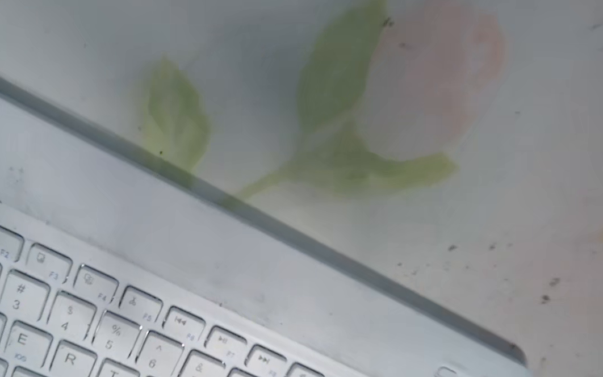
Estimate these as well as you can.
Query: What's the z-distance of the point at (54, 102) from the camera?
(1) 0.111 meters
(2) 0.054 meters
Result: (1) 0.111 meters
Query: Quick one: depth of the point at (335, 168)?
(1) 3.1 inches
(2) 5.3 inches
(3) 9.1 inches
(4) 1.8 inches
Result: (2) 5.3 inches
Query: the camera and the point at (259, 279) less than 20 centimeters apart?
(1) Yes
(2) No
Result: (1) Yes
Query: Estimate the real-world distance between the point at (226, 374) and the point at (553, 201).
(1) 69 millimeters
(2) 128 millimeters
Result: (2) 128 millimeters
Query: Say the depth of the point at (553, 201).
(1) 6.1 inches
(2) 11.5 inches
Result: (1) 6.1 inches
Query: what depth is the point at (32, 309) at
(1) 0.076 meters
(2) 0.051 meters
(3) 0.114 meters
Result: (3) 0.114 meters
